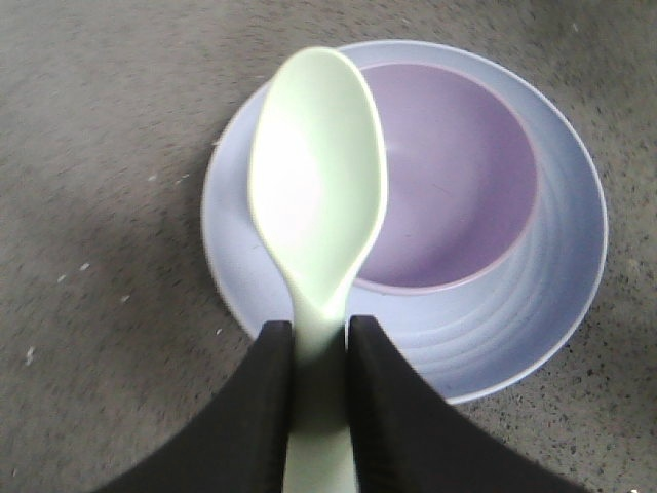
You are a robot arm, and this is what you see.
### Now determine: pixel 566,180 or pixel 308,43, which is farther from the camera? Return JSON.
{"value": "pixel 308,43"}

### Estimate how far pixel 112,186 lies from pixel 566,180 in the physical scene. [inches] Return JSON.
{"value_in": 11.0}

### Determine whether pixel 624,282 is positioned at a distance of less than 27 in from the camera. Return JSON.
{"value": true}

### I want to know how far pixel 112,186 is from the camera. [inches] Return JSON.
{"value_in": 12.9}

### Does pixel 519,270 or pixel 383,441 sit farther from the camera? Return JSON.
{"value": "pixel 519,270"}

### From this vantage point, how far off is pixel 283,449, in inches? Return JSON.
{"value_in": 3.7}

